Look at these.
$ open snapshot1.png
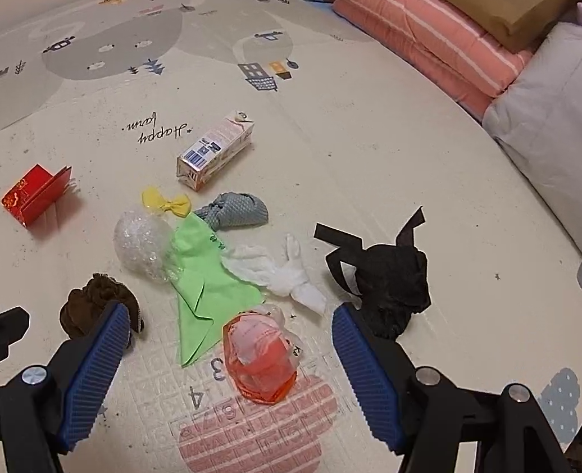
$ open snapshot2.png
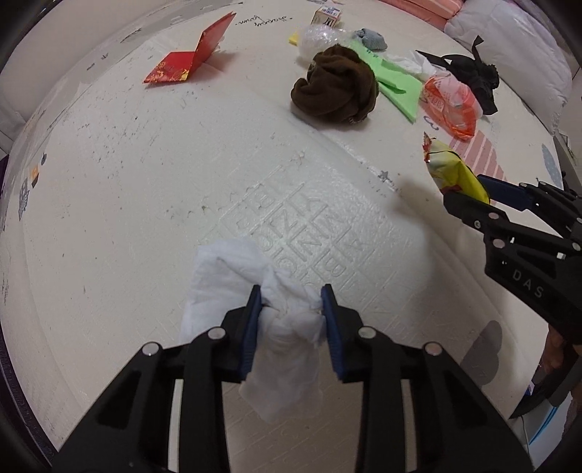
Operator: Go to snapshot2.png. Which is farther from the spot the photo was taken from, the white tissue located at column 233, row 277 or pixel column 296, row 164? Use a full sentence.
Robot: Comparing how far the white tissue located at column 233, row 277 and pixel column 296, row 164 are from the camera, the farther is pixel column 296, row 164.
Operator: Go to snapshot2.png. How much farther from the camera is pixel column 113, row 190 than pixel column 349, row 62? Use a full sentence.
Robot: Relative to pixel column 349, row 62, pixel column 113, row 190 is further back by 33mm.
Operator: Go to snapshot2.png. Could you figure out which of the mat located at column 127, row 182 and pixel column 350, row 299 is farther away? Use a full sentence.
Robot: Of the mat located at column 127, row 182 and pixel column 350, row 299, the camera is farther from the mat located at column 127, row 182.
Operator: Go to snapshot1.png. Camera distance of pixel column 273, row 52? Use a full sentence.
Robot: The range from the camera to pixel column 273, row 52 is 656mm.
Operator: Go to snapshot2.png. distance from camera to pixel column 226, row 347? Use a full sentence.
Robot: Pixel column 226, row 347 has a depth from the camera of 69mm.
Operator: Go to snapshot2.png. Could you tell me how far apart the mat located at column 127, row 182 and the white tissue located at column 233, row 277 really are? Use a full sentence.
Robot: From the mat located at column 127, row 182 to the white tissue located at column 233, row 277 it is 163mm.
